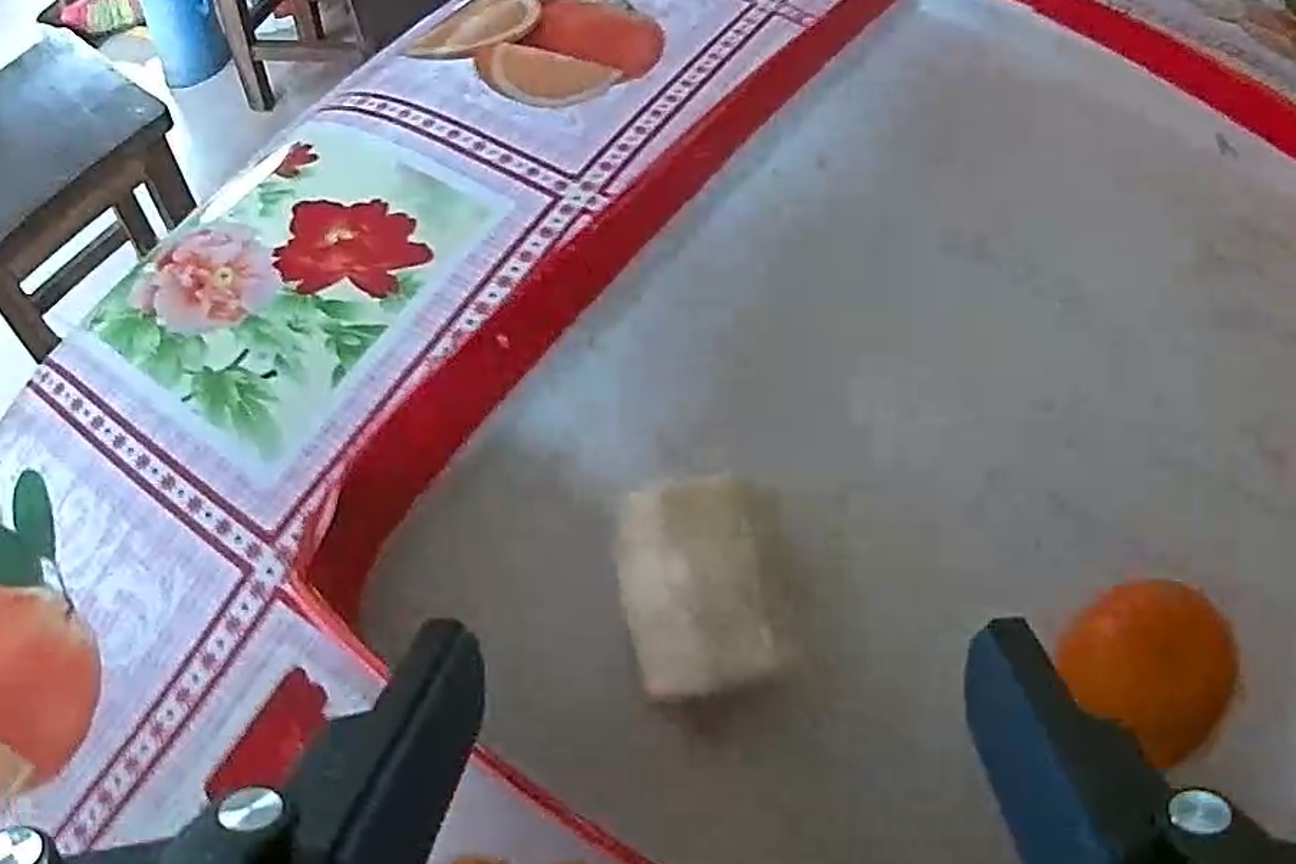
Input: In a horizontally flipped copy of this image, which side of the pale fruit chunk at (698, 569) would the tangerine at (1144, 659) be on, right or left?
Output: Left.
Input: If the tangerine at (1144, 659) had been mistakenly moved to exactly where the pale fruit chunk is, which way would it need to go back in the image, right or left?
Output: Right.
